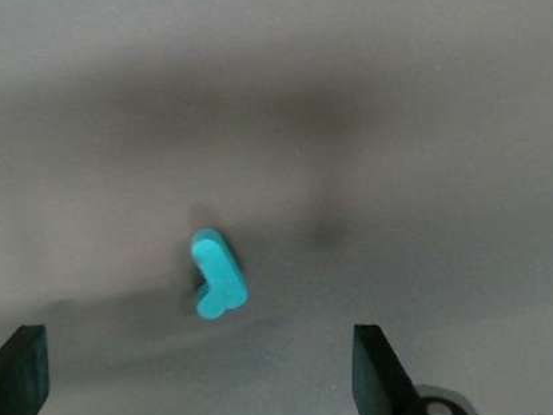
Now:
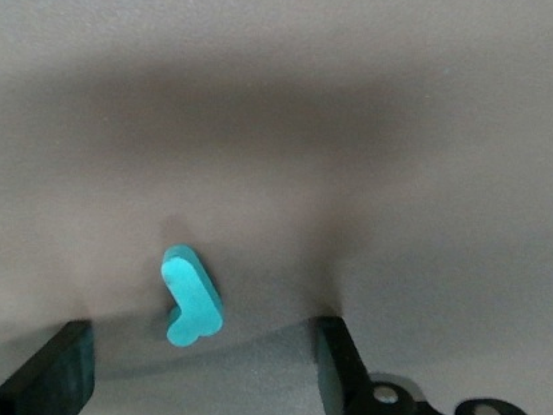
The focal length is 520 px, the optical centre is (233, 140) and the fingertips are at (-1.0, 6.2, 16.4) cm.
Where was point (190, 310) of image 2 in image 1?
[217, 285]
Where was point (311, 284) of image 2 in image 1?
[324, 260]
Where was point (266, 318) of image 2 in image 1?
[285, 292]
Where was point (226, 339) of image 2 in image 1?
[249, 312]
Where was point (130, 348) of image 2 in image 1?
[161, 322]
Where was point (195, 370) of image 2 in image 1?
[222, 340]
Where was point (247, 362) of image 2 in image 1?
[268, 332]
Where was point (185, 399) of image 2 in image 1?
[213, 368]
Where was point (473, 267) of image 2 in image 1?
[467, 240]
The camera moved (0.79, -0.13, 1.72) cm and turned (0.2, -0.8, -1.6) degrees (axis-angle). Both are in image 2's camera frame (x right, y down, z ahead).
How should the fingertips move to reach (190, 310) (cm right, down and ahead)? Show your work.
In image 1: (217, 285)
Lens distortion: small
Without the rotation = (217, 285) rotated by (-0.2, 0.8, 1.6) degrees = (220, 286)
Shift in x = 220 - 190 = 30 px
Pixels from centre = 220 - 233 = -13 px
Depth = (focal length * move right - pixels from centre * move ahead) / shift = (520 * 0.79 - (-13) * 1.72) / 30 = (410.8 - (-22.36)) / 30 = 433.16 / 30 = 14.4 cm
Right of the camera = (x - centre x) * depth / focal length = (190 - 233) * 14.4 / 520 = -1.2 cm
Down from the camera = (y - centre y) * depth / focal length = (310 - 140) * 14.4 / 520 = 4.7 cm
From the fingertips = (right, down, depth) - fingertips = (-1.2, 4.7, 14.4) - (-1.0, 6.2, 16.4) = (-0.2, -1.5, -2.0) cm
Would the fingertips close on that exact spot? maybe
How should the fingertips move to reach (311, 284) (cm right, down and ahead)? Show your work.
In image 1: (324, 260)
Lens distortion: small
Without the rotation = (324, 260) rotated by (-0.2, 0.8, 1.6) degrees = (328, 265)
Shift in y = 265 - 284 = -19 px
Pixels from centre = 265 - 140 = 125 px
Depth = (focal length * move down - pixels from centre * move ahead) / shift = (520 * (-0.13) - 125 * 1.72) / (-19) = (-67.6 - 215) / (-19) = -282.6 / (-19) = 14.9 cm
Right of the camera = (x - centre x) * depth / focal length = (311 - 233) * 14.9 / 520 = 2.2 cm
Down from the camera = (y - centre y) * depth / focal length = (284 - 140) * 14.9 / 520 = 4.1 cm
From the fingertips = (right, down, depth) - fingertips = (2.2, 4.1, 14.9) - (-1.0, 6.2, 16.4) = (3.2, -2.1, -1.5) cm
Would the fingertips close on that exact spot? no
